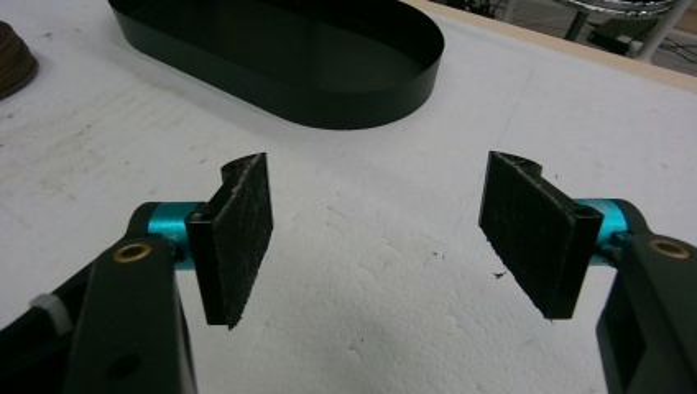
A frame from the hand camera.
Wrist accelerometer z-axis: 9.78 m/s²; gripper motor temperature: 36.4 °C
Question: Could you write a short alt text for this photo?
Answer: An open robot gripper over a white surface, with a dark oval tray just beyond it.

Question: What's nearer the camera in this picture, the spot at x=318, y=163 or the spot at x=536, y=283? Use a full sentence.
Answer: Checking the spot at x=318, y=163 against the spot at x=536, y=283, the one with less depth is the spot at x=536, y=283.

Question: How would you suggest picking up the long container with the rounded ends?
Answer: Pinch its rim from above

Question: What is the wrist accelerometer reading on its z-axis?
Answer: The wrist accelerometer reads 9.78 m/s² on its z-axis.

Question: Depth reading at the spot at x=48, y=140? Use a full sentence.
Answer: The photo places the spot at x=48, y=140 at a depth of 221 mm.

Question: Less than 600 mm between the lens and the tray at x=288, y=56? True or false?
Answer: true

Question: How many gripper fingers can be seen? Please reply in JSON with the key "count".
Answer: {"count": 2}

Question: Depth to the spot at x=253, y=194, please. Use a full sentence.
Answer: The camera is separated from the spot at x=253, y=194 by 99 mm.

